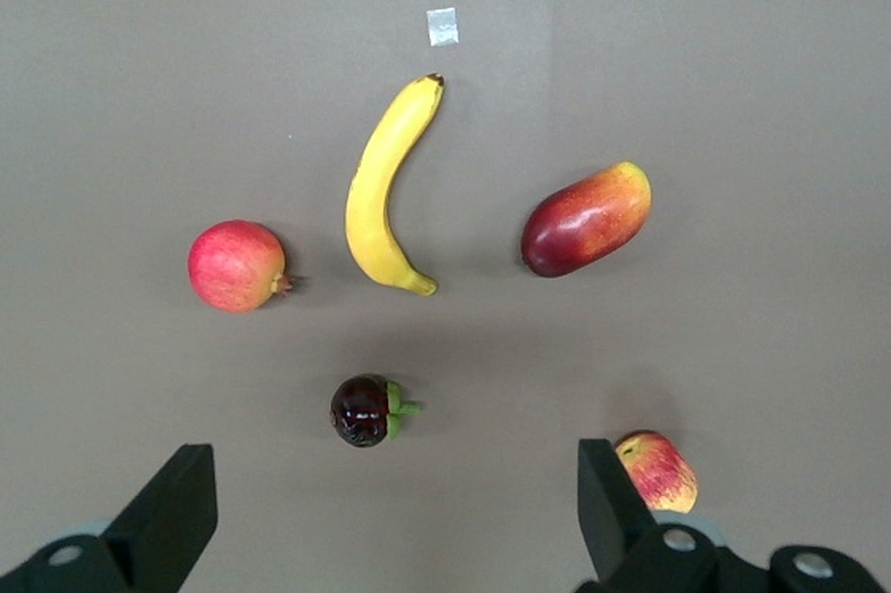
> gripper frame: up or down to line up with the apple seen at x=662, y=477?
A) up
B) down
B
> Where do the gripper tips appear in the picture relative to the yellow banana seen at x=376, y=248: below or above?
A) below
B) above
A
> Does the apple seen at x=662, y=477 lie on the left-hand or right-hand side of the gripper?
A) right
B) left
A
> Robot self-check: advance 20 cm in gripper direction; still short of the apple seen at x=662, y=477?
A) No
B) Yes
B
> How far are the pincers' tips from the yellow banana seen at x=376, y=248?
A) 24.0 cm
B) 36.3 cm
B
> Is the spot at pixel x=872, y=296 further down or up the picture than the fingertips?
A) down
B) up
B
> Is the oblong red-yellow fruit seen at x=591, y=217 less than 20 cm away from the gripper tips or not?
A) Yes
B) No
B
